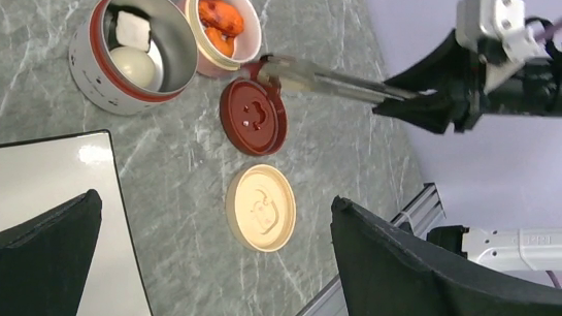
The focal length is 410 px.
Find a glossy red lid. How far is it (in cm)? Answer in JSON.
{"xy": [253, 117], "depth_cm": 57.5}
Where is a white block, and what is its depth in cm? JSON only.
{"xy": [132, 30], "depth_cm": 42.7}
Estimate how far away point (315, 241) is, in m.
0.631
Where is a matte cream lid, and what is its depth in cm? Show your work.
Pixel: (262, 208)
Edges: (260, 164), (260, 251)
Span in pixels = 251 - 164 = 87 px
True span ≈ 11.7 cm
Distance = focal length × true span / span in pixels = 410 × 11.7 / 87 = 55.1 cm
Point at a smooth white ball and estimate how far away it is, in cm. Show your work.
Pixel: (135, 66)
Edges: (118, 47), (153, 82)
Span in pixels = √((153 - 118)² + (82 - 47)²) = 49 px
True span ≈ 4.9 cm
Distance = focal length × true span / span in pixels = 410 × 4.9 / 49 = 41.0 cm
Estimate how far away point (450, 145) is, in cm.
91.3
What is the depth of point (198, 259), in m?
0.481
